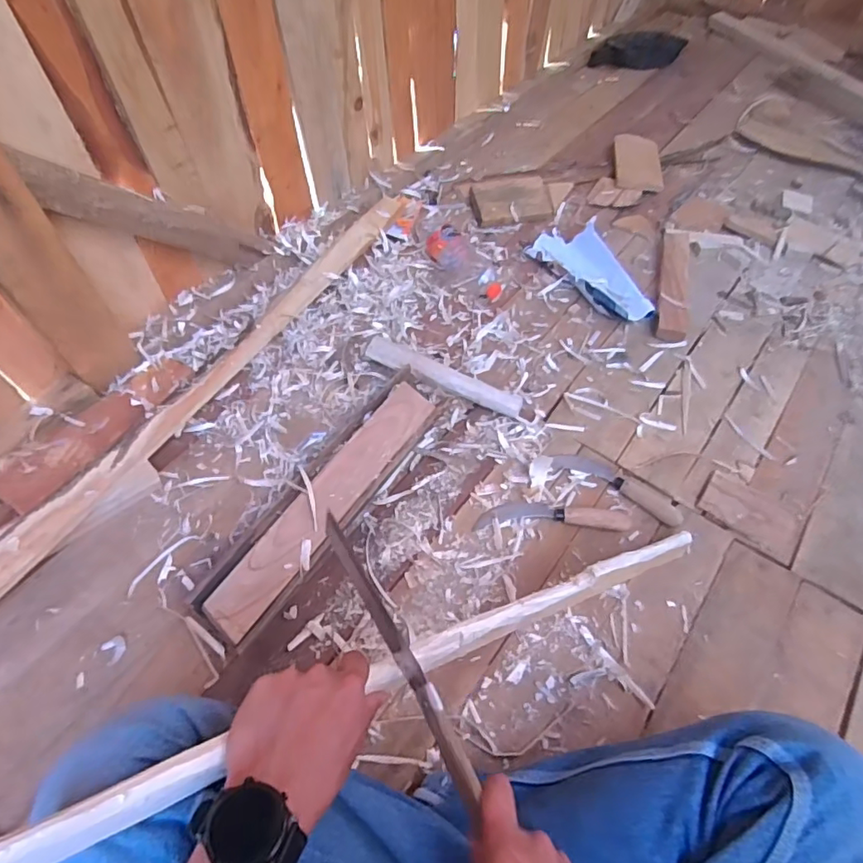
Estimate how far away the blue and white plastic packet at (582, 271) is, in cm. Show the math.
Edge pixels: (543, 232), (651, 317)
True size across the view ≈ 25.1 cm
Size in the image = √((651 − 543)² + (317 − 232)²) = 137 px
Focal length ≈ 560 px
Depth = focal length × true size / size in the image = 560 × 25.1 / 137 = 102.6 cm
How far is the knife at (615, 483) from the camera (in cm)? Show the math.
Edge pixels: (528, 467), (683, 517)
True size across the view ≈ 22.8 cm
Size in the image = √((683 − 528)² + (517 − 467)²) = 163 px
Depth = focal length × true size / size in the image = 560 × 22.8 / 163 = 78.3 cm
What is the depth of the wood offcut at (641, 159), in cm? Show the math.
Edge pixels: (638, 135), (638, 190)
True size across the view ≈ 12.2 cm
Size in the image = 190 − 135 = 55 px
Depth = focal length × true size / size in the image = 560 × 12.2 / 55 = 124.2 cm
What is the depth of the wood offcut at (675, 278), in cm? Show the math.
Edge pixels: (675, 229), (671, 341)
True size across the view ≈ 20.7 cm
Size in the image = √((675 − 671)² + (341 − 229)²) = 112 px
Depth = focal length × true size / size in the image = 560 × 20.7 / 112 = 103.5 cm
